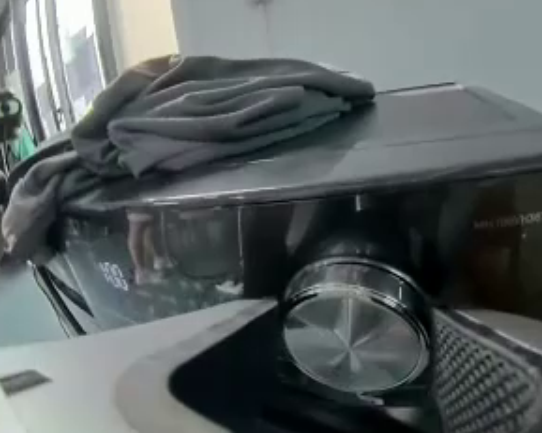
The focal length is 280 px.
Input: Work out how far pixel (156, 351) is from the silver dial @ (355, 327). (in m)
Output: Straight line: 0.070 metres.
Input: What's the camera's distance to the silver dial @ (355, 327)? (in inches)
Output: Approximately 4.2 inches.
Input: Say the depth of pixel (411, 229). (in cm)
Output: Looks like 10.3 centimetres.
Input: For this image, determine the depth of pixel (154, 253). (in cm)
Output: That's 17.0 centimetres.
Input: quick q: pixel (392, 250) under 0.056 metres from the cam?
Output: No
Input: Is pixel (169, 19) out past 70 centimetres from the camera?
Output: Yes
